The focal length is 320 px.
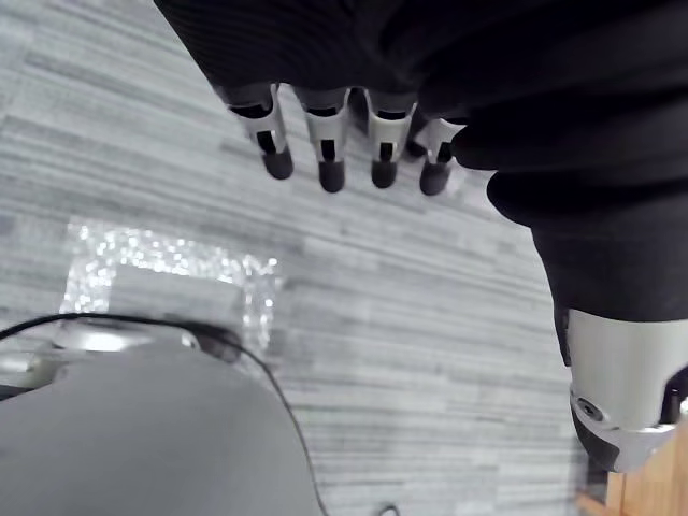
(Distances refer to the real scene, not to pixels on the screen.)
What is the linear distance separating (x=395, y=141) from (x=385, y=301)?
1.982 ft

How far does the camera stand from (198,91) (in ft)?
2.031

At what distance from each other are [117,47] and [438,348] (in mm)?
883

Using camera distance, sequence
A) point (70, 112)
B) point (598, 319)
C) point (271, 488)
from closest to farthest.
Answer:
point (598, 319) < point (271, 488) < point (70, 112)

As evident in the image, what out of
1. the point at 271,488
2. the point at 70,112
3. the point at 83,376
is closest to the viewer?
the point at 271,488

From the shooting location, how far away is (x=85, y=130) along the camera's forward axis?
0.557m

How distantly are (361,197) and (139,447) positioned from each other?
62.6 cm

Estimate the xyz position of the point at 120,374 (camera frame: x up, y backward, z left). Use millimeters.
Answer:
(-74, -220, 157)

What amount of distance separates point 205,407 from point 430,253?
64.9 centimetres

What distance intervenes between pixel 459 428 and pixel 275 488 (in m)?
0.741

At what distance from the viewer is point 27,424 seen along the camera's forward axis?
0.149m

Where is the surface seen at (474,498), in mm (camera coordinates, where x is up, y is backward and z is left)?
(-574, -798, -304)

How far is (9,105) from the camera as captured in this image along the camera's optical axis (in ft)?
1.719

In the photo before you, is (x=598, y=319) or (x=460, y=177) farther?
(x=460, y=177)

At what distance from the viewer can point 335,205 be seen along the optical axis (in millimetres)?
699

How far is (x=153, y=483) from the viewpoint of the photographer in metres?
0.140

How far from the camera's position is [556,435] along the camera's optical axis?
895 mm

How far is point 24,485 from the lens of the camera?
0.117 m

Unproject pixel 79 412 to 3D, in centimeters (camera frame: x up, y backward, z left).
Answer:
(-7.7, -17.0, 14.3)

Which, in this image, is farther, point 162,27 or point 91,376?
point 162,27

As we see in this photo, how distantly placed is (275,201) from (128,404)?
51.2 cm

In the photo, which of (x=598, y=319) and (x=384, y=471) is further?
(x=384, y=471)

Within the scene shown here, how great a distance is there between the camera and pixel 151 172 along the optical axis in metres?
0.583
